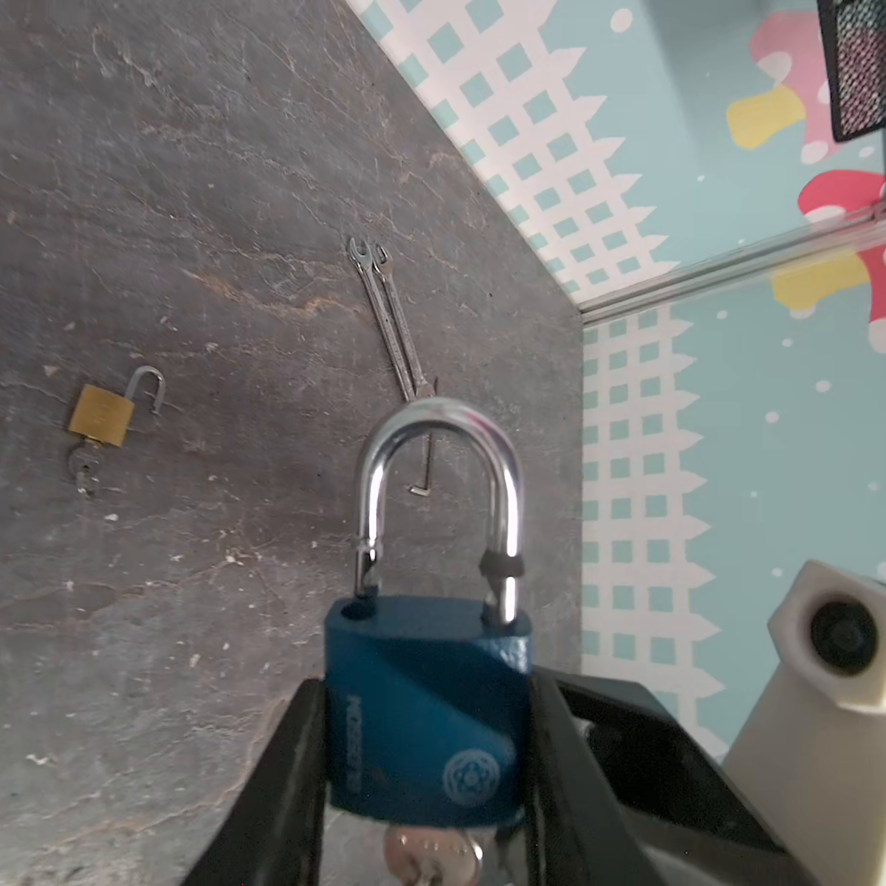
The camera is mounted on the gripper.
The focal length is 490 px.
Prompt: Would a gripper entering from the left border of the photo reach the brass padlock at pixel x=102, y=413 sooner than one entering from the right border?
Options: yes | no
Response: yes

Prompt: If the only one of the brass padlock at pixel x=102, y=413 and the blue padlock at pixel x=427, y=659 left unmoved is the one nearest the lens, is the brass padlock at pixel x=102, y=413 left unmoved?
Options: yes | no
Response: no

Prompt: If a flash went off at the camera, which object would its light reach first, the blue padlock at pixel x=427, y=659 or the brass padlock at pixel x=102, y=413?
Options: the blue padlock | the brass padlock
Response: the blue padlock

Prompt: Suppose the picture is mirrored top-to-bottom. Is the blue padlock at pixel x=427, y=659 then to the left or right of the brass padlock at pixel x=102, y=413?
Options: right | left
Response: right

